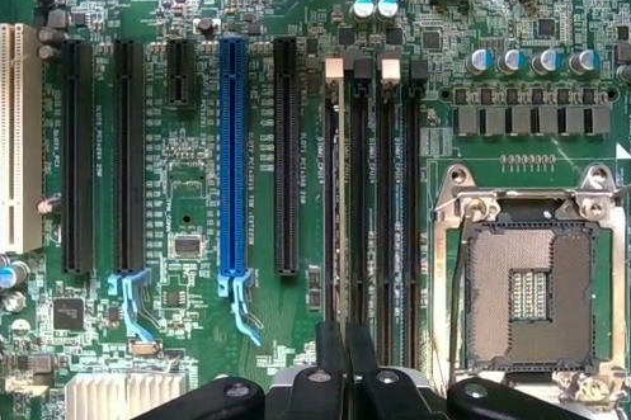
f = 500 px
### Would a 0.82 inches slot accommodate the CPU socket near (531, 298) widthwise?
nope

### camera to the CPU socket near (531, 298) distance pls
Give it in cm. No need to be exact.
Close to 20 centimetres.

